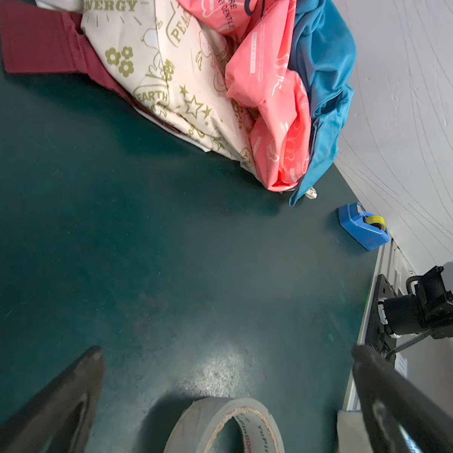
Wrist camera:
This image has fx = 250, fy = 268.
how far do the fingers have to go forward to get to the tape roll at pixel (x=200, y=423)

1.8 in

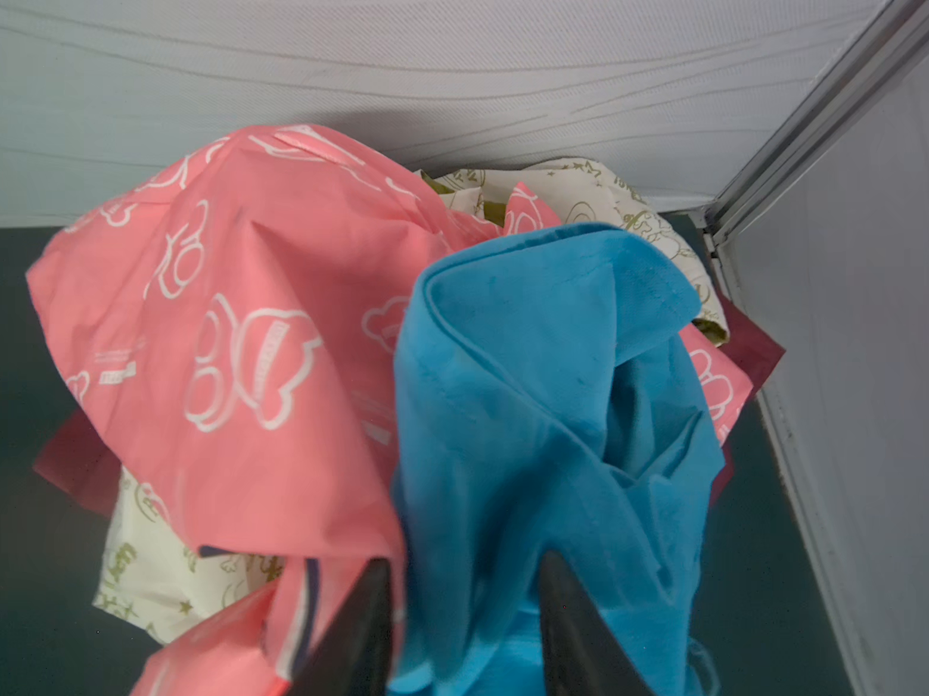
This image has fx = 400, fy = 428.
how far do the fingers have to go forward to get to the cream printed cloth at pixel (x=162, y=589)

3.5 in

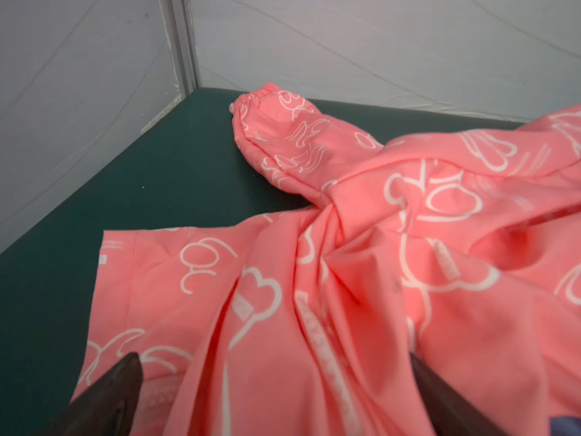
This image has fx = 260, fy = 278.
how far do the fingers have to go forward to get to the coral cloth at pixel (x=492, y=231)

2.0 in

